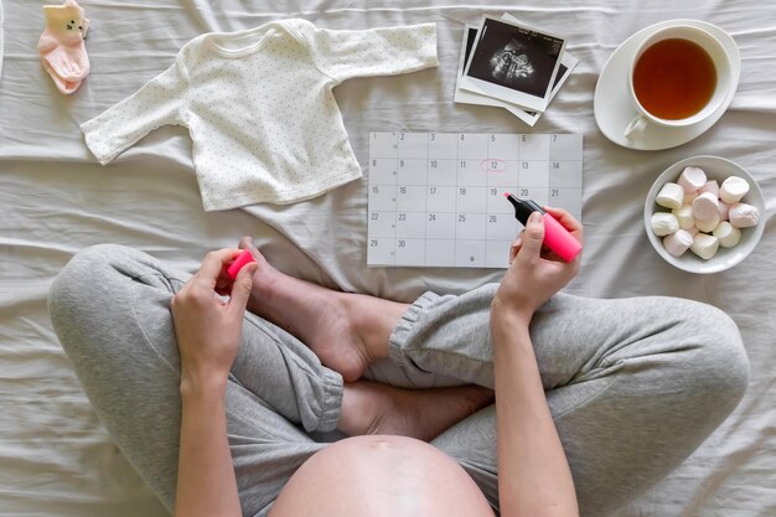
<question>What is the distance between the camera and the paper calendar (m)? Return JSON.</question>
<answer>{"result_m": 1.188}</answer>
<question>Is the white bowl at less than 1.5 meters from the camera? Return JSON.</question>
<answer>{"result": true}</answer>
<question>does the spot at (699, 102) sit further than 0.9 meters away from the lens
Return JSON.</question>
<answer>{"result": true}</answer>
<question>Is the white teacup less than 0.8 meters from the camera? Return JSON.</question>
<answer>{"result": false}</answer>
